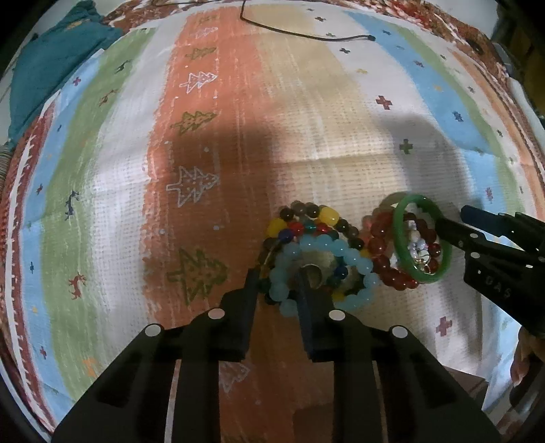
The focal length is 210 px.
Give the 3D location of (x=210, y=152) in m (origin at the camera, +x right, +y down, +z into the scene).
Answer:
(-0.052, -0.057, 0.153)

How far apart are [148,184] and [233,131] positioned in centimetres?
8.2

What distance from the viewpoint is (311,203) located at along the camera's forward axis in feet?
0.48

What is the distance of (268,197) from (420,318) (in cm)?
15.8

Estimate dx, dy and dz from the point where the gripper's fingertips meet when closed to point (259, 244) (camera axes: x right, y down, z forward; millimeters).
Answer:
(-11, -22, 8)

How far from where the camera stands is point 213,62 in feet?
0.60

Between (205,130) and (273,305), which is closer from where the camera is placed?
(273,305)

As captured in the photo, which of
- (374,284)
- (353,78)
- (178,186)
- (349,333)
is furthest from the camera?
(353,78)

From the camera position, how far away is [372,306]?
0.13 metres

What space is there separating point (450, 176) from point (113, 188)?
1.053ft

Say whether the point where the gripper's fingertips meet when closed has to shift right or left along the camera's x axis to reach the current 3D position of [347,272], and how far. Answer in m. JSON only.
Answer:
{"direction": "right", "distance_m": 0.049}

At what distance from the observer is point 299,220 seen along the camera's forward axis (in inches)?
5.66

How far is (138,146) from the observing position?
15.1 cm

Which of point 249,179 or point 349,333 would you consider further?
point 249,179

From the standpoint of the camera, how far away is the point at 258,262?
135 millimetres

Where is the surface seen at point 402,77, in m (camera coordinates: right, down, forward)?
(0.170, -0.199, 0.191)

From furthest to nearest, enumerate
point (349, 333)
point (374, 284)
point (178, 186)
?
point (178, 186) → point (374, 284) → point (349, 333)

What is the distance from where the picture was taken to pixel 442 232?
0.13 meters

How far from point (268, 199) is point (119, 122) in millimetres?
187

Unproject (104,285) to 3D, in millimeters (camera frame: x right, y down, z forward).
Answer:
(-141, 49, 124)

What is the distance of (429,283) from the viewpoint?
4.99 inches

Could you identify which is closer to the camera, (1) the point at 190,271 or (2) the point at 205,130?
(1) the point at 190,271

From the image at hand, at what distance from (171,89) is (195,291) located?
20.4cm

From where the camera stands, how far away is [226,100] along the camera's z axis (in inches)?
6.61

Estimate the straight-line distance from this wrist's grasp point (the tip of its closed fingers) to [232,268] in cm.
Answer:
2.9

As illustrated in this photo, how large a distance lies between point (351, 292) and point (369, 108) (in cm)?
17.2

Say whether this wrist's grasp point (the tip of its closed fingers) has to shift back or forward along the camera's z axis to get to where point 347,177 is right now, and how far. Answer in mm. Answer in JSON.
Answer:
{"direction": "forward", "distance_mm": 23}
